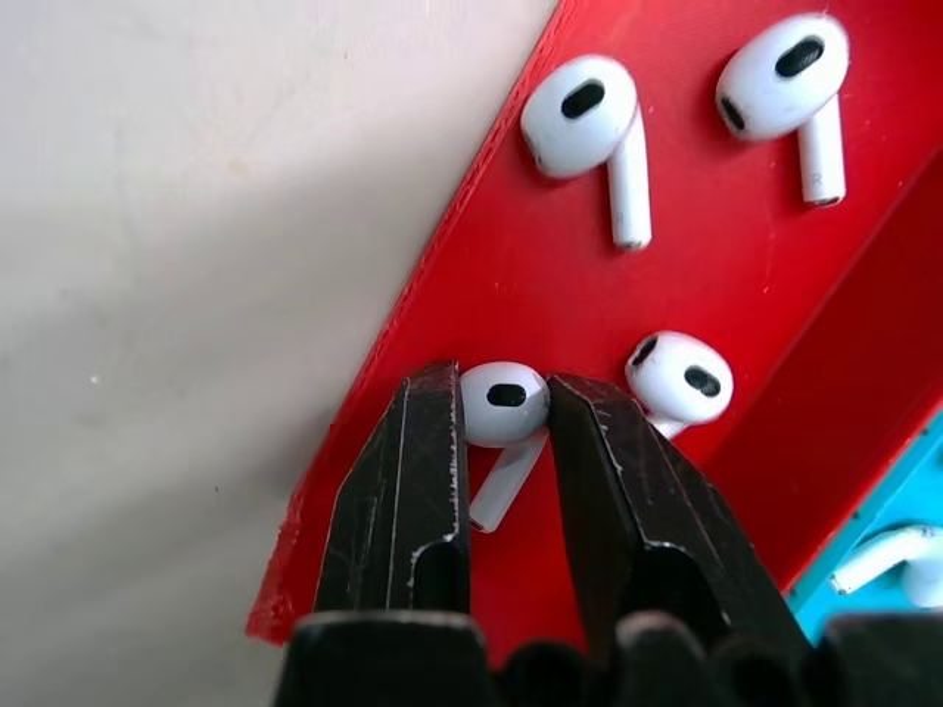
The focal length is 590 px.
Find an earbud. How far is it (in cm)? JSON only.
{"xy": [581, 121], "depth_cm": 8.3}
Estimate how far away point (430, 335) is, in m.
0.102
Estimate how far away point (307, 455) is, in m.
0.109
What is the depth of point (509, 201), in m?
0.097
